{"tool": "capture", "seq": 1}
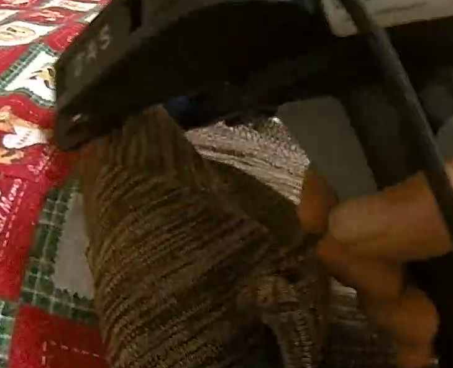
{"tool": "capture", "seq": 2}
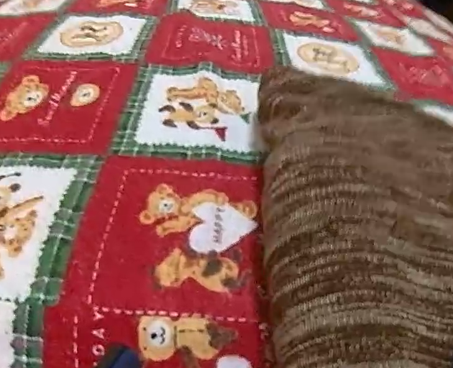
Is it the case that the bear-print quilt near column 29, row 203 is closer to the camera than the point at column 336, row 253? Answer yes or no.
no

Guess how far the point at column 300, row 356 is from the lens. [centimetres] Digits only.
8.6

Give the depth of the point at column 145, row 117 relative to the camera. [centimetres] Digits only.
20.3

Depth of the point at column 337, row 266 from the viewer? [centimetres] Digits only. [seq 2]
9.8

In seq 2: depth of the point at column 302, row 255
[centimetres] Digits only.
10.4

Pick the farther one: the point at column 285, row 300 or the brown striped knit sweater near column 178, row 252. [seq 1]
brown striped knit sweater near column 178, row 252

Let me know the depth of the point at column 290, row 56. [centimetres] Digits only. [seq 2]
28.2

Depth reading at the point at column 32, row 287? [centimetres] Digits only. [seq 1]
12.4

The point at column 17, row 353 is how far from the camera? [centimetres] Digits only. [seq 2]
10.1

